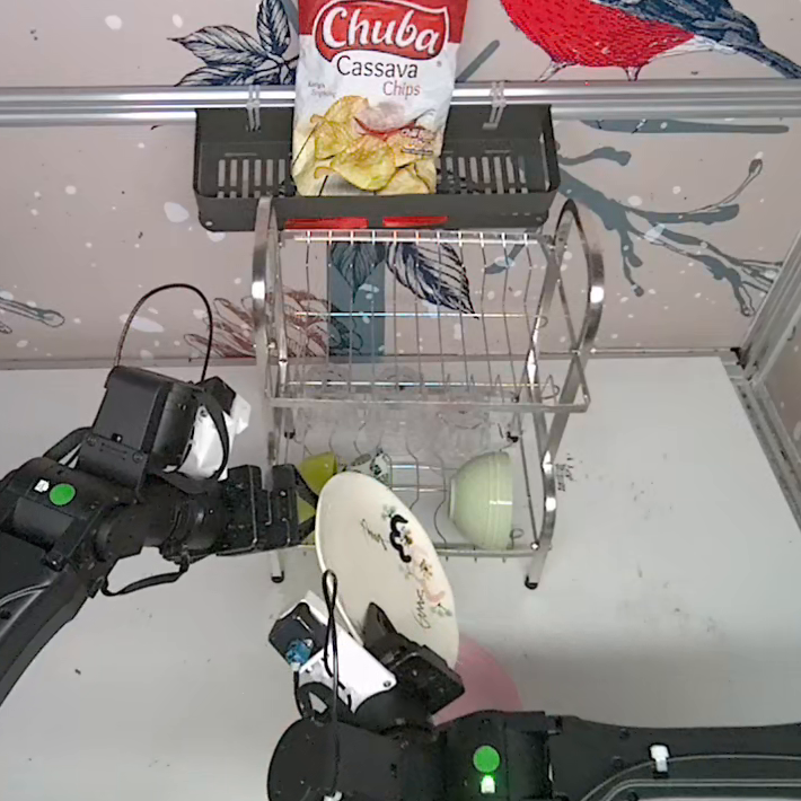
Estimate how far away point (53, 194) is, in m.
1.074
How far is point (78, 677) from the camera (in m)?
0.920
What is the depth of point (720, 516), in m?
1.064
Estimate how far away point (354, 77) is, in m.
0.856
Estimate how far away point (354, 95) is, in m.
0.864
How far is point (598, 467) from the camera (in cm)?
111.0
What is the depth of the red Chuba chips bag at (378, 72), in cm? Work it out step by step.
Real size ≈ 17.1 cm
Edges: (297, 72), (459, 72)
Apparent size = 459 − 297 = 162 px
Focal length ≈ 820 px
Depth = focal length × real size ÷ apparent size = 820 × 17.1 ÷ 162 = 86.6 cm
